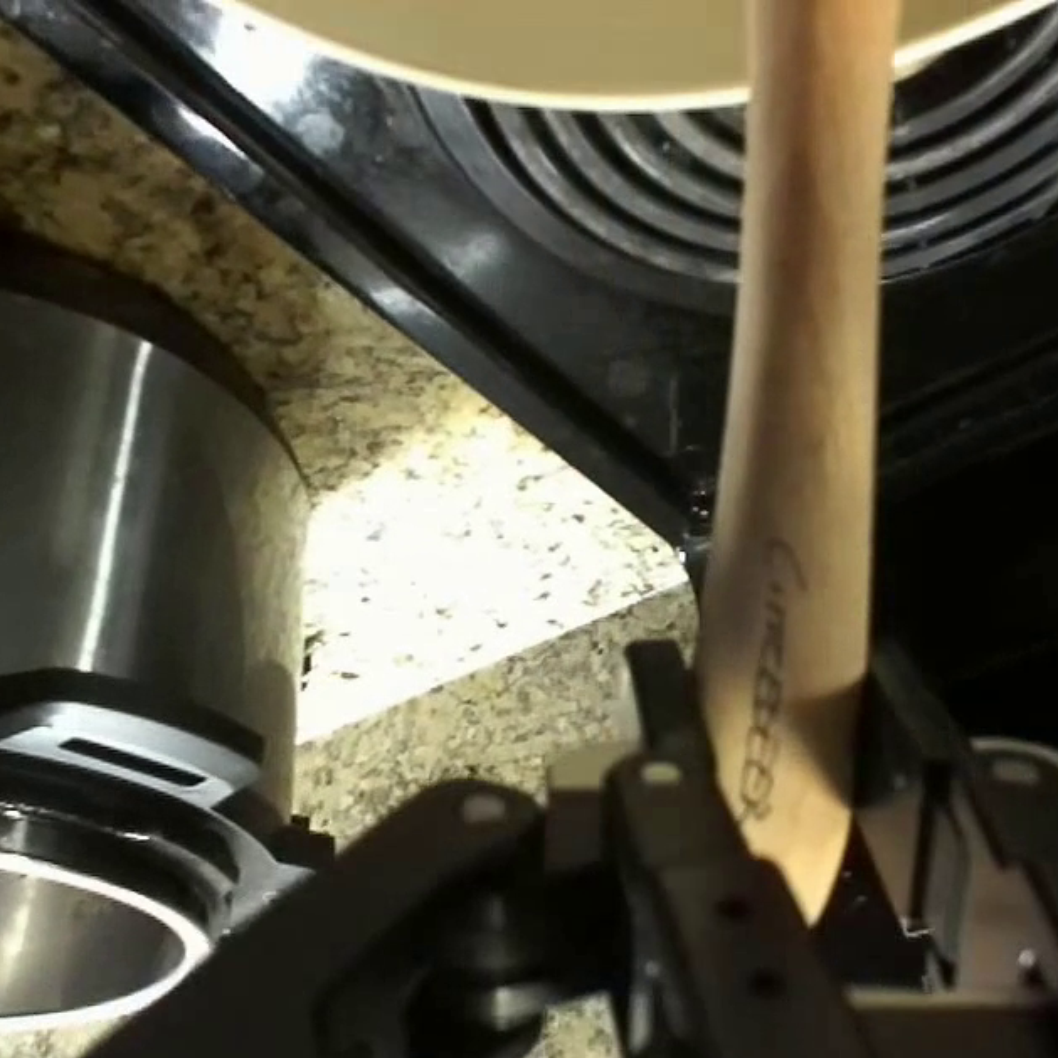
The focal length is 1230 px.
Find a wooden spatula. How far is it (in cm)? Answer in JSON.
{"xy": [788, 591], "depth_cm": 15.5}
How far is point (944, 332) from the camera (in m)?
0.399
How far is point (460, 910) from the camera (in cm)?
10.9
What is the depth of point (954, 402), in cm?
41.6
